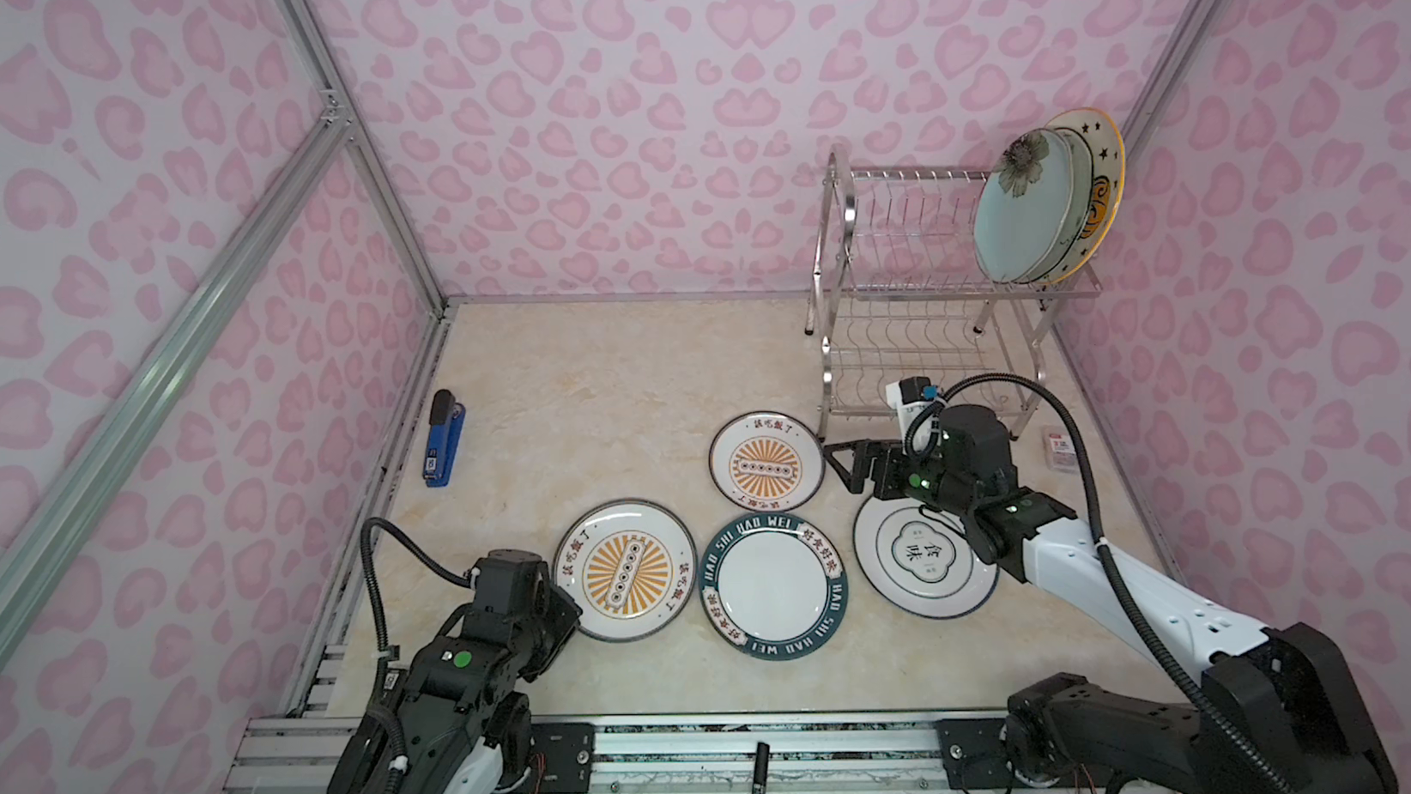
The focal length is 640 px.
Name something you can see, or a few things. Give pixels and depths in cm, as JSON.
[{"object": "small orange sunburst plate", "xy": [770, 461], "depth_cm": 99.8}, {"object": "dark green rimmed plate", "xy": [771, 588], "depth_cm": 86.8}]
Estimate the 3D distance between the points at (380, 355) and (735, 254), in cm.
64.6
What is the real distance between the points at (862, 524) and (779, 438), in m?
0.186
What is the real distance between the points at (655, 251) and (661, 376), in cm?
24.1
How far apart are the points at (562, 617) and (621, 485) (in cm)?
25.9
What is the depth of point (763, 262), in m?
1.210
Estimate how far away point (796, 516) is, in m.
0.931
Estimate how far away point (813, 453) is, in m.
1.003
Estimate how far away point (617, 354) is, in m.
1.151
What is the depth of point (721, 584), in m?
0.874
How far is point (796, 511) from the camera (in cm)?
94.0
